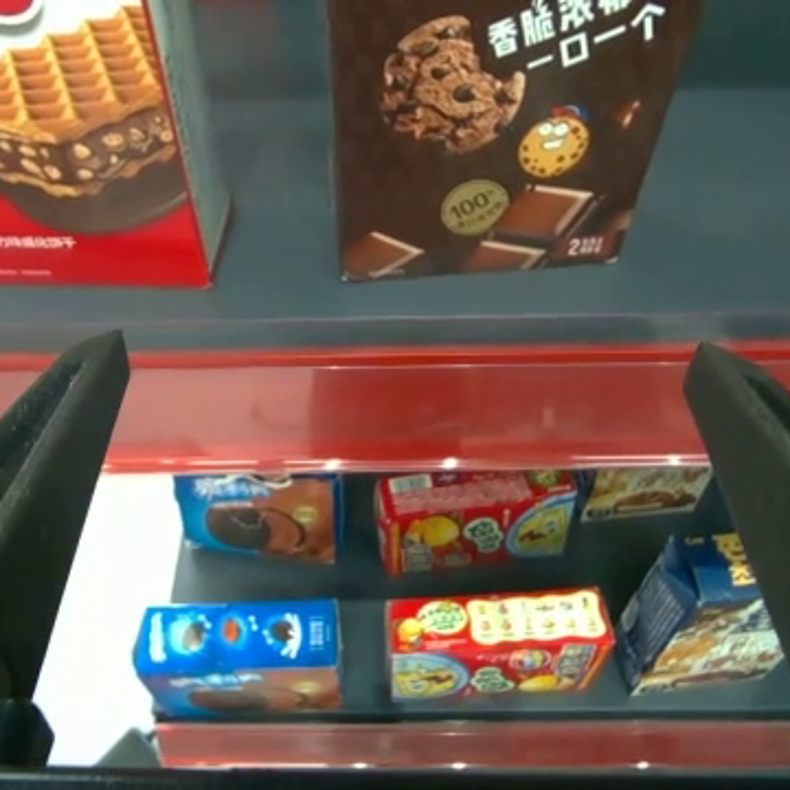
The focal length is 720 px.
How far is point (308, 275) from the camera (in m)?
0.221
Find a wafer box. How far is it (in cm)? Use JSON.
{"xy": [20, 134], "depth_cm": 18.3}
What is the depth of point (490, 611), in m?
0.450
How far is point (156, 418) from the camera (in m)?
0.213
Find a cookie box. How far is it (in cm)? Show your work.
Location: (503, 123)
Edge pixels: (336, 140), (657, 140)
Span in pixels = 657 - 336 = 321 px
Real span ≈ 8.1 cm
Distance = focal length · real span / span in pixels = 720 · 8.1 / 321 = 18.2 cm
